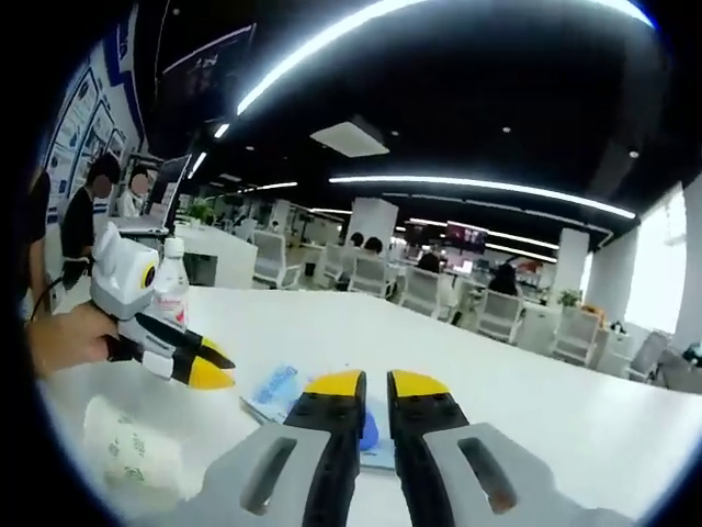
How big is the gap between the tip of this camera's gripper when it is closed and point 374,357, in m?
0.360

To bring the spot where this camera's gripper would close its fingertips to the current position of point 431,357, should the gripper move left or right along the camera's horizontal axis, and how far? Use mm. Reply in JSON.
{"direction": "right", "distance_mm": 130}

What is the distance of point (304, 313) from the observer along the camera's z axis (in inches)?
24.57

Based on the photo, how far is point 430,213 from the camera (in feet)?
14.232

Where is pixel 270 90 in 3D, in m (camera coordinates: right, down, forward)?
(-1.413, -2.451, 2.294)

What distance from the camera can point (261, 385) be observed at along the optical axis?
26.9 cm

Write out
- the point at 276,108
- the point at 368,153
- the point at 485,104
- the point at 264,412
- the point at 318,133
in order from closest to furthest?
1. the point at 264,412
2. the point at 485,104
3. the point at 276,108
4. the point at 318,133
5. the point at 368,153

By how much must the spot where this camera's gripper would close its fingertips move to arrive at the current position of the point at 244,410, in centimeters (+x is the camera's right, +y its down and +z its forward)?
(-16.6, 11.5, 8.3)

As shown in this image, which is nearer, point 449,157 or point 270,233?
point 270,233

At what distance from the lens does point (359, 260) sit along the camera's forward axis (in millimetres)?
3108

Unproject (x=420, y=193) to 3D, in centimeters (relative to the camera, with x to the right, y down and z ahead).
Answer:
(92.5, -143.4, 429.1)

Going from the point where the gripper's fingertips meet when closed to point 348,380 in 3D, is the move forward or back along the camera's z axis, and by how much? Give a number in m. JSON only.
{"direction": "back", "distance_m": 0.027}

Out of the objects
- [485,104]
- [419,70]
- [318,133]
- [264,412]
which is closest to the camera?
[264,412]

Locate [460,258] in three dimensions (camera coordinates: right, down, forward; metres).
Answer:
(1.290, -0.142, 3.286)

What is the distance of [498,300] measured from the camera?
7.519 feet

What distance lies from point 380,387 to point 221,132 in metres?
5.014

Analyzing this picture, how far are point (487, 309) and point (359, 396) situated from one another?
266.7cm

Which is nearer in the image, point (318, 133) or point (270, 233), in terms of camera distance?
point (270, 233)

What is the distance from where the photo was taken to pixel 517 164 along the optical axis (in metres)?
2.806

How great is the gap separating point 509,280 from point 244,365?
2618mm

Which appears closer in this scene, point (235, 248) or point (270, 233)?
point (235, 248)

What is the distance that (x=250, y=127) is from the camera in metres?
3.408

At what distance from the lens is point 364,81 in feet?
6.682

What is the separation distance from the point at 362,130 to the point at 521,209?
129.74 inches

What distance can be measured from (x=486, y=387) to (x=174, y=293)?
0.564 metres

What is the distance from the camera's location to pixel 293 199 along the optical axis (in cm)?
436.9

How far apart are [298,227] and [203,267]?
2850mm
